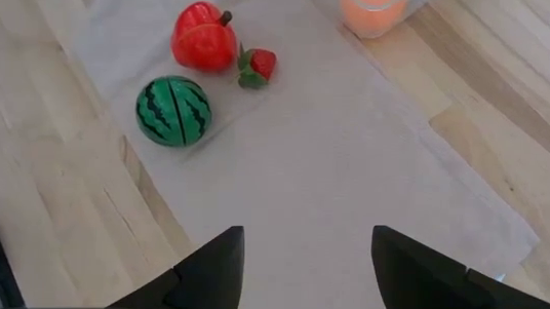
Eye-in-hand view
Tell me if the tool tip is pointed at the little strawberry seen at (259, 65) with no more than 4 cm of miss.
no
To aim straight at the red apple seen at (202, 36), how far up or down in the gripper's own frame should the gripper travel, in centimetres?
up 7.3
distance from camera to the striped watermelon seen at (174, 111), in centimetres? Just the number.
26.7
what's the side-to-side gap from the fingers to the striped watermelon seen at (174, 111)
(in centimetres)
left 9.7
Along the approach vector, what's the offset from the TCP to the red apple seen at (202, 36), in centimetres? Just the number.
21.4
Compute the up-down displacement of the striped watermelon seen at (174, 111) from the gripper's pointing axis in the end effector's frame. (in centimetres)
up 1.5
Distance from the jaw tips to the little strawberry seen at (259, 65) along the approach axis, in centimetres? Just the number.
21.8
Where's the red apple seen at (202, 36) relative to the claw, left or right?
left
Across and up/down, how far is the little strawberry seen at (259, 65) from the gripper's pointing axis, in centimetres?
left 3.1, up 4.9
